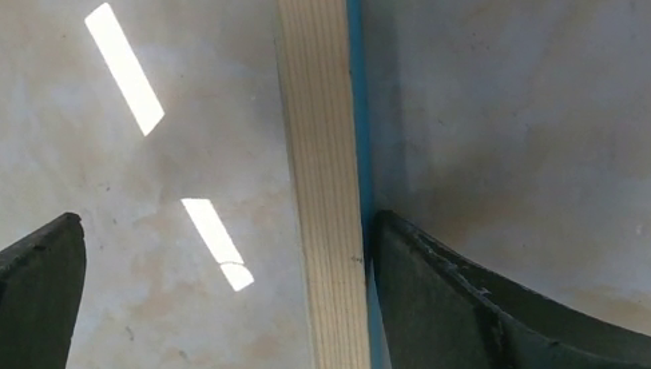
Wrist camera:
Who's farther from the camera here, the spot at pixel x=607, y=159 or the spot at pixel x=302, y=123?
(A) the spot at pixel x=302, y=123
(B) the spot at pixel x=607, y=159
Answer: (A)
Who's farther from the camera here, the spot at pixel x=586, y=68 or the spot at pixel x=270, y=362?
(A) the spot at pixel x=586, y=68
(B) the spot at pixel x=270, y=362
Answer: (B)
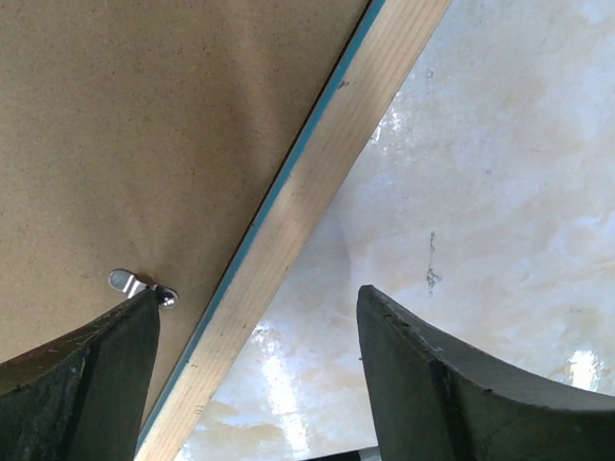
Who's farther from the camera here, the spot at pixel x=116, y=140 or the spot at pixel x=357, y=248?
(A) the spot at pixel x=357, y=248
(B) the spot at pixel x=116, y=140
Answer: (A)
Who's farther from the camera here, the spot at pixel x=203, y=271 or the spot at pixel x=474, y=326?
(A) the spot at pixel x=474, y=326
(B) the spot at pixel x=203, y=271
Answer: (A)
